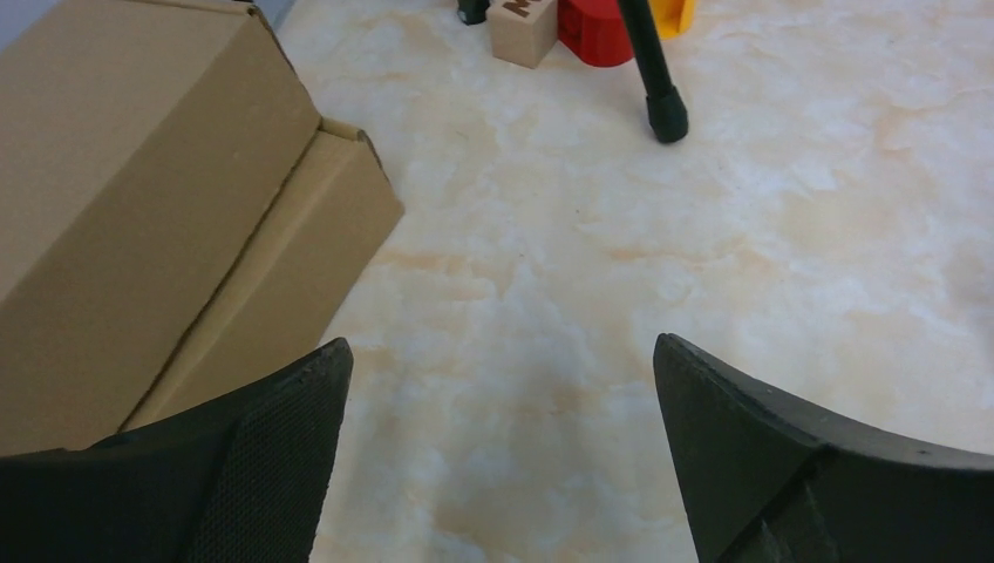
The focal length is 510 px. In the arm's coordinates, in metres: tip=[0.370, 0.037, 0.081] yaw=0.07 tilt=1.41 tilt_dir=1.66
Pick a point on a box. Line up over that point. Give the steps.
Box: at (160, 120)
Spot straight below the gripper: (522, 411)
Gap right in the image ≈ -0.103 m
Gap up in the image ≈ 0.061 m
Image right, in the arm's axes = (cos(yaw), sin(yaw)) = (cos(0.07), sin(0.07)) = (0.998, 0.070)
Image up, in the arm's axes = (-sin(yaw), cos(yaw)) = (-0.070, 0.998)
Move = gap right * image right + gap up * image up = -0.103 * (0.998, 0.070) + 0.061 * (-0.070, 0.998) = (-0.107, 0.054) m
New position = tip + move = (0.370, 0.037) + (-0.107, 0.054) = (0.263, 0.091) m
Length of the move = sqrt((-0.107)^2 + 0.054^2) = 0.120 m
Lined up to begin with (within 0.02 m)? 0.120 >= 0.02, so no
